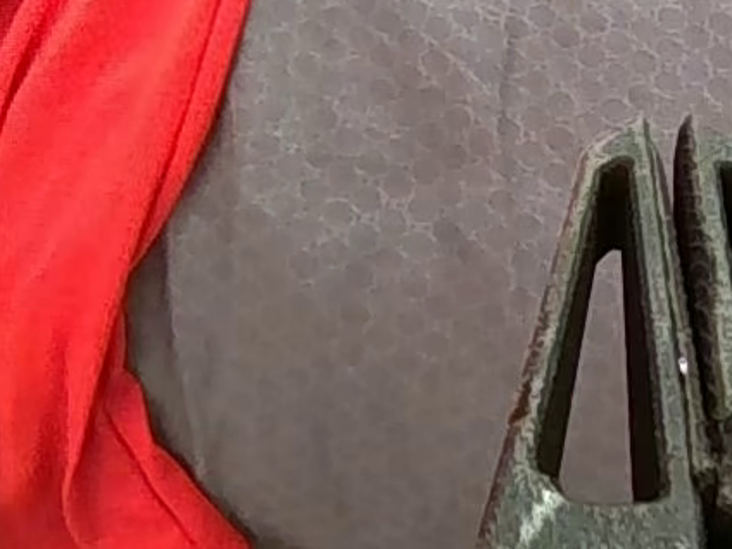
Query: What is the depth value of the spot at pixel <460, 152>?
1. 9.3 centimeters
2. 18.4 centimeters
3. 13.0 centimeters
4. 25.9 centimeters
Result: 4.
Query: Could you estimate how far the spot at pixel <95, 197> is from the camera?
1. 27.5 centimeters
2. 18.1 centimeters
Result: 1.
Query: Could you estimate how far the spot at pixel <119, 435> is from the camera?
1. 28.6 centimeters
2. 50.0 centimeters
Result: 1.
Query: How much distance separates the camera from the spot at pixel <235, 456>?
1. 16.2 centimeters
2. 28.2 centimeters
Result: 2.
